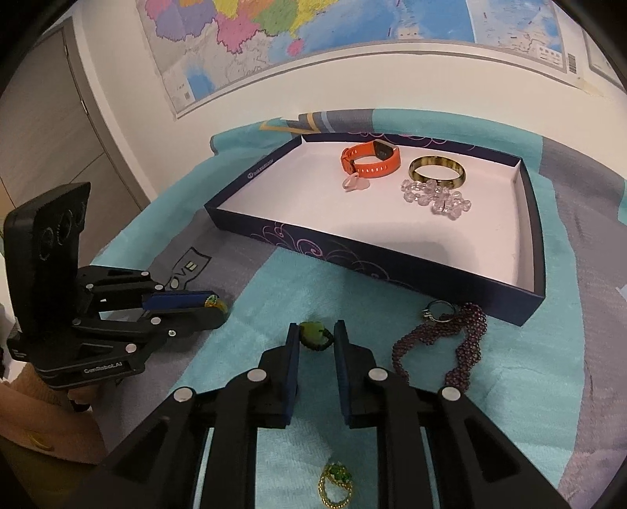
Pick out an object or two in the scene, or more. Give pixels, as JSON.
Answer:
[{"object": "green stone ring", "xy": [310, 331]}, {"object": "silver ring", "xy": [439, 309]}, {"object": "purple beaded bracelet", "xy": [443, 341]}]

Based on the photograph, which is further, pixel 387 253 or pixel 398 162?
pixel 398 162

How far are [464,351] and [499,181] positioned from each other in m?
0.20

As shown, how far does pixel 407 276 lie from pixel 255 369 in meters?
0.10

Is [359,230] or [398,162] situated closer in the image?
[359,230]

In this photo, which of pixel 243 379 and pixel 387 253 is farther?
pixel 387 253

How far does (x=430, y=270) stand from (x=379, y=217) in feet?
0.29

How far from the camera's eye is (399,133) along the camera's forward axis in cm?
29.4

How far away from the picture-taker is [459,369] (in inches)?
4.06

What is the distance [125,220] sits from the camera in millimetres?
1069

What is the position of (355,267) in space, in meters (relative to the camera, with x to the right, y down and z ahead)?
(0.027, -0.002, 0.161)

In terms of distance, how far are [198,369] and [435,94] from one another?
1.349 feet

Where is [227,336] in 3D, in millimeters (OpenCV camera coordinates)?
(-61, 47, 157)

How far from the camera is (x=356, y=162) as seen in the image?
0.891 ft

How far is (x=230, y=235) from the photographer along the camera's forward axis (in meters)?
0.24

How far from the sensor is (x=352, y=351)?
0.10 m

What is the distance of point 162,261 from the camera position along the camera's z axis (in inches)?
9.76

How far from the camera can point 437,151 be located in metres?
0.22
